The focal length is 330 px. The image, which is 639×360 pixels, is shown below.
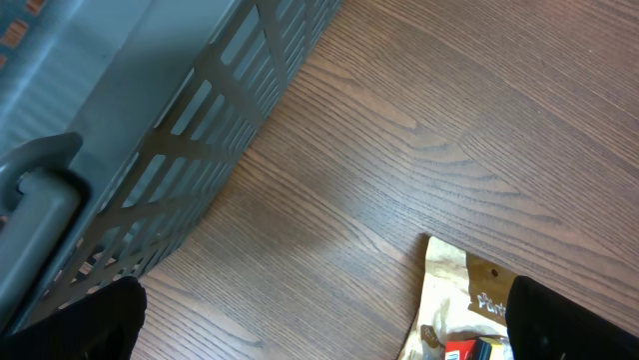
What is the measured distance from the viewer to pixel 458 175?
345 mm

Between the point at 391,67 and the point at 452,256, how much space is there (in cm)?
20.6

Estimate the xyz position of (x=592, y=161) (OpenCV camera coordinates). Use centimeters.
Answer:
(29.4, -2.1, 34.7)

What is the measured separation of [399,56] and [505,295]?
0.879 ft

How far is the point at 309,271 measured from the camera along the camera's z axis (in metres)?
0.343

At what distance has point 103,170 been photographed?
0.325 ft

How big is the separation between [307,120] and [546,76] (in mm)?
264

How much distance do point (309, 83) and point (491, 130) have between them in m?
0.202

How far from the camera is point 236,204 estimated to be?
343 mm

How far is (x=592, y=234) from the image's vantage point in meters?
0.346

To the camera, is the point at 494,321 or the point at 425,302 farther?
the point at 425,302

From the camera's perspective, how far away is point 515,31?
1.141 feet

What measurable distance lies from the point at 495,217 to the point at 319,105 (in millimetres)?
223

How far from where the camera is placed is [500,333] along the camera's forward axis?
306 mm

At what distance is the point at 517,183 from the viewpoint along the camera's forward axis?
34.6 centimetres

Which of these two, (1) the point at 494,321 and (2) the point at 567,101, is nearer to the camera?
(1) the point at 494,321

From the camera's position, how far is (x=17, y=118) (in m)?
0.330

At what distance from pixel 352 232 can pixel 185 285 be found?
0.187 m

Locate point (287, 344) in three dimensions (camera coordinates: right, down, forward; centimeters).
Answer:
(-3.6, 17.3, 34.3)

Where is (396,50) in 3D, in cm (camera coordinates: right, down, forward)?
(8.1, -14.0, 34.6)

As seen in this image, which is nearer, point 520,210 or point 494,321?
point 494,321
